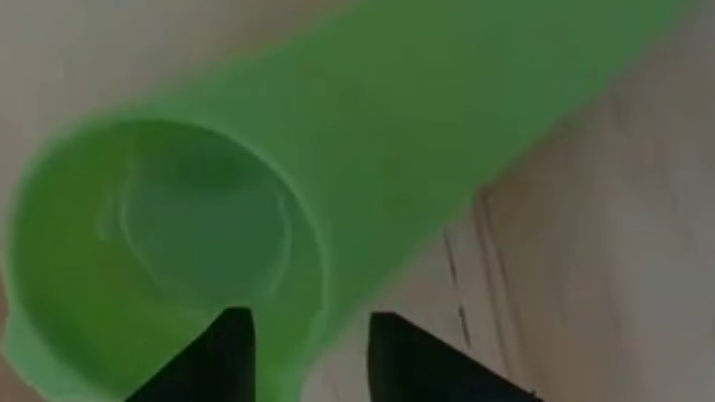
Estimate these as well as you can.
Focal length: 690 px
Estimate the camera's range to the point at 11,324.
Close to 4.7 inches.
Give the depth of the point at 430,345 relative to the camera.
I'd estimate 3.7 inches.
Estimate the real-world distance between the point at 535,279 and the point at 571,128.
Roughly 1.2 inches in a straight line.
